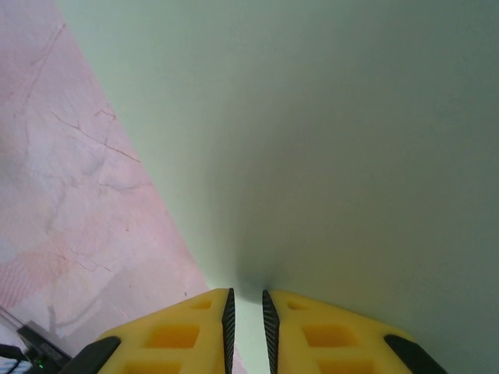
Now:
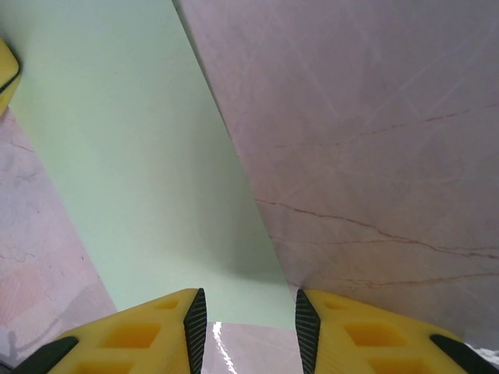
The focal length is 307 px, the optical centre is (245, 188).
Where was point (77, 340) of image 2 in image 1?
on the gripper
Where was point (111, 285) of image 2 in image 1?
hidden
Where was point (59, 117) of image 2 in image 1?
[203, 124]
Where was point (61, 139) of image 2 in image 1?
[197, 154]
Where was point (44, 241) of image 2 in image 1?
[128, 261]
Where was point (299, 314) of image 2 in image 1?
on the gripper
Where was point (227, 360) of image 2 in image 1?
out of view
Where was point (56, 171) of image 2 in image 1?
[173, 193]
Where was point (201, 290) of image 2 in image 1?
on the gripper
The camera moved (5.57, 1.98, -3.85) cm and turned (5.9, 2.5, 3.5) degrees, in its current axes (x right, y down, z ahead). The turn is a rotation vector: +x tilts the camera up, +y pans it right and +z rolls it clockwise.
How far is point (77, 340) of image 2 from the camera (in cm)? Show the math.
Same point in image 1: it moves with the camera, so can't triangulate
Estimated depth: about 6.2 cm
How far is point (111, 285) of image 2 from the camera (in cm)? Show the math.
Same point in image 1: hidden, so can't triangulate
Estimated depth: about 14.8 cm
